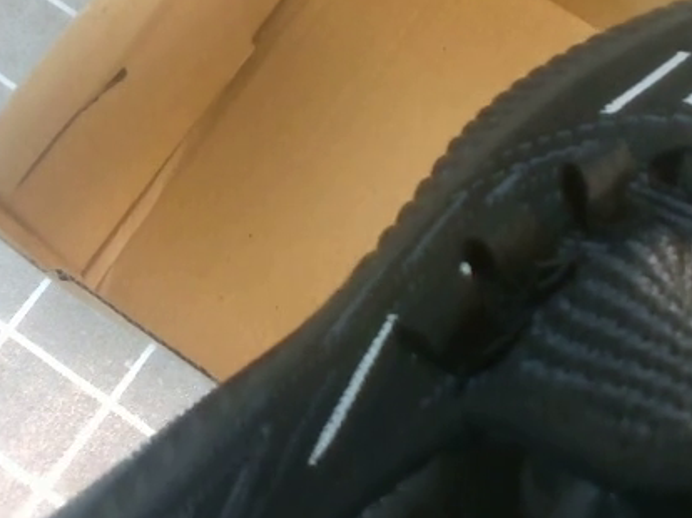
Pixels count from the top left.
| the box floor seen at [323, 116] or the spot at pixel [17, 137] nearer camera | The spot at pixel [17, 137]. |
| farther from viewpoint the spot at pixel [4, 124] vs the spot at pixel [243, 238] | The spot at pixel [243, 238]. |
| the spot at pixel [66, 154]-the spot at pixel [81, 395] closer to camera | The spot at pixel [66, 154]. |
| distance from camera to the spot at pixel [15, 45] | 41.3 cm. |
